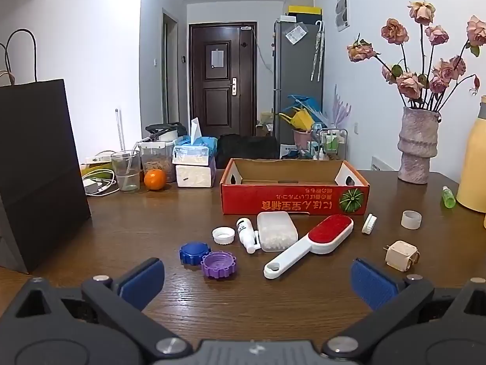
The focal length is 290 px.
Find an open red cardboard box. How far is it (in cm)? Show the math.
Position in the image: (294, 196)
Edges: (220, 186), (369, 188)
Apparent size = √((369 − 220)² + (188 − 186)²) = 149 px
Actual size ≈ 32.7 cm
Depth = focal length × actual size / apparent size = 290 × 32.7 / 149 = 63.6 cm
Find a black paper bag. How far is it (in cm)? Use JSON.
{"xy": [30, 176], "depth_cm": 41.4}
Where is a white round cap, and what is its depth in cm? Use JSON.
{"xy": [369, 224], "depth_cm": 54.2}
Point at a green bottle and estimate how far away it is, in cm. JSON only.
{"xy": [448, 196], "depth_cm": 68.3}
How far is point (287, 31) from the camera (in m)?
3.00
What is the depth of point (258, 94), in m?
4.92
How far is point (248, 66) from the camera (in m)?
4.75
